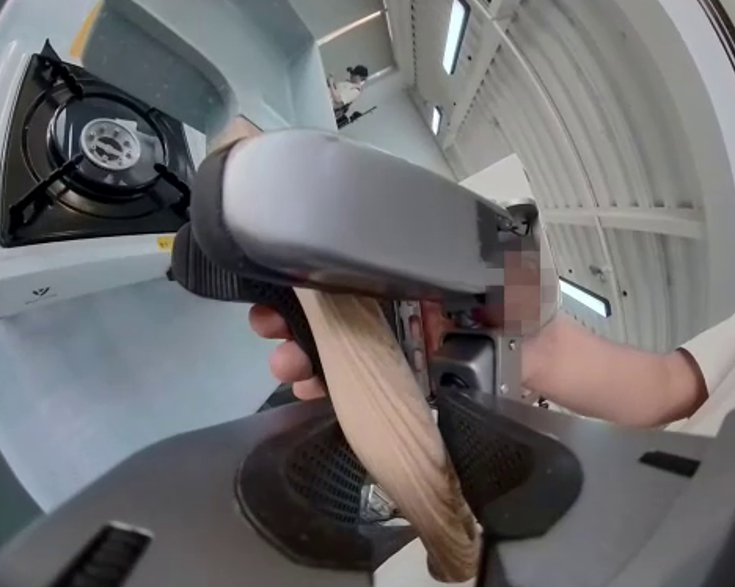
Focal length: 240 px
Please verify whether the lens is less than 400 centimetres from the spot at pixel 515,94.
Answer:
Yep
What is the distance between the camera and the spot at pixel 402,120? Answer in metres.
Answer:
4.254 metres
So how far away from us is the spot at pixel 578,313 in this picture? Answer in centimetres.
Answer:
268.6 centimetres
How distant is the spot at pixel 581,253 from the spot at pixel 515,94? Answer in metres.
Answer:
1.965 metres
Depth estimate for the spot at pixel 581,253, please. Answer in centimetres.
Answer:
207.0 centimetres
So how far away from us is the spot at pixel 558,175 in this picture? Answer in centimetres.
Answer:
180.9 centimetres
